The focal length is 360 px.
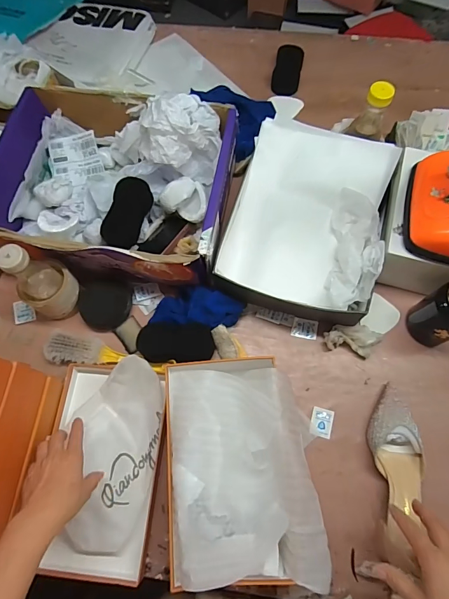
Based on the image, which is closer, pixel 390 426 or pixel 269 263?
pixel 390 426

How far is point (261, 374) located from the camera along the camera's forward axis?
547 millimetres

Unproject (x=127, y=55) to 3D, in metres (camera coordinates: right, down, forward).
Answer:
(-0.230, -0.581, 0.865)

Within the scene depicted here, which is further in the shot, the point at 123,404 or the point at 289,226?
the point at 289,226

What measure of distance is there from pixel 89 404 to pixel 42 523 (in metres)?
0.214

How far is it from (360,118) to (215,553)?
0.722m

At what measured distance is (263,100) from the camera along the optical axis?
0.845 meters

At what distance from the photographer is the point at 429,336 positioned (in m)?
0.606

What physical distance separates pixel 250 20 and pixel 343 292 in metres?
1.942

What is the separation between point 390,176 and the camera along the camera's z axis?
62.2 centimetres

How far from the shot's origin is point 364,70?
83.8 centimetres

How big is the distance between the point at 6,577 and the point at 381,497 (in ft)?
1.606

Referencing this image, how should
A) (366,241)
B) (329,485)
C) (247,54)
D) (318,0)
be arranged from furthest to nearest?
(318,0)
(247,54)
(366,241)
(329,485)

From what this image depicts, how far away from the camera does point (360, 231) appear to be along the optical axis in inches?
23.88

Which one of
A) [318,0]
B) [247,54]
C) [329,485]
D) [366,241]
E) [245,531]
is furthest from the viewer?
[318,0]

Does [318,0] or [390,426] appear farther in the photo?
[318,0]

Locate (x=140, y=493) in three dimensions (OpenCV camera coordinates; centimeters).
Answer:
(-12.4, 28.7, 53.8)

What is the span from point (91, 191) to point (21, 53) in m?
0.386

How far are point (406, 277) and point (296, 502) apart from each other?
422mm

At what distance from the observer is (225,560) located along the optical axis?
46.5 cm

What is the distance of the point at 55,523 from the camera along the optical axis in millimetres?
406

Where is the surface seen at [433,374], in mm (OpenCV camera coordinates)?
(366, 132, 638)

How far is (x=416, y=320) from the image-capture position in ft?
2.055
